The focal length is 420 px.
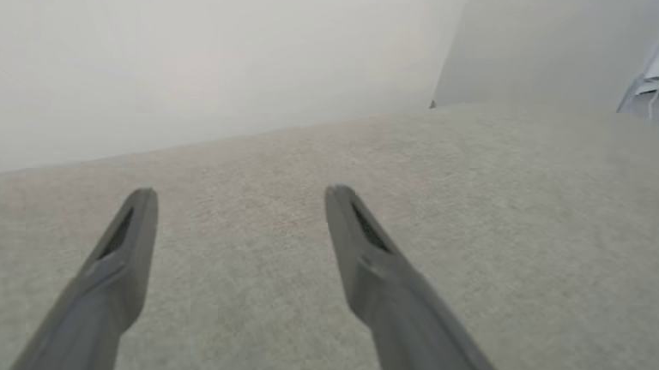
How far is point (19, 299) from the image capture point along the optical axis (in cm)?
16.4

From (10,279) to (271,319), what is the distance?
0.385 ft

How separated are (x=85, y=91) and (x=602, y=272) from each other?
1.336ft

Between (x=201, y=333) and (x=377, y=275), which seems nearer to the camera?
(x=377, y=275)

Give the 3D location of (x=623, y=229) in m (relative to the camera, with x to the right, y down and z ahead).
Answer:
(0.174, 0.025, 0.293)

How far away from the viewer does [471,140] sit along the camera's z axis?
37.6 cm

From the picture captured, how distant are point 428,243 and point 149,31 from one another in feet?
1.031

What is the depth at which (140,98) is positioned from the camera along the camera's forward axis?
1.328 ft

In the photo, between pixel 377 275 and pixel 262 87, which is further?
pixel 262 87

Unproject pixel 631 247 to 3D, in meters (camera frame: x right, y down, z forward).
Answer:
(0.167, 0.034, 0.276)

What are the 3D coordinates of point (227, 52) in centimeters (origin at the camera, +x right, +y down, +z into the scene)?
(-10.9, -14.5, 44.3)

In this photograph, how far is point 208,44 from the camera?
423 mm

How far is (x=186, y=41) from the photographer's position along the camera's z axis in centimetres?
40.5

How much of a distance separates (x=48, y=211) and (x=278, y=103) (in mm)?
347

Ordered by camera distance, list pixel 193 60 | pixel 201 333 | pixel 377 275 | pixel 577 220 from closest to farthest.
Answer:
pixel 377 275 → pixel 201 333 → pixel 577 220 → pixel 193 60

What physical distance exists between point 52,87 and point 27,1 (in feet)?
0.262

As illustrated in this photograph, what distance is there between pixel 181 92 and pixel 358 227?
1.284 feet

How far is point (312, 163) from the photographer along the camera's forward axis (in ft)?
0.993

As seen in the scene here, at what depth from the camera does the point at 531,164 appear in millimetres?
354

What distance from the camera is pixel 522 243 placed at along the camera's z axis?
0.848ft

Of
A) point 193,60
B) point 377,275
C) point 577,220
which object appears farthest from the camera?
point 193,60

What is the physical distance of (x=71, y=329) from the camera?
63mm
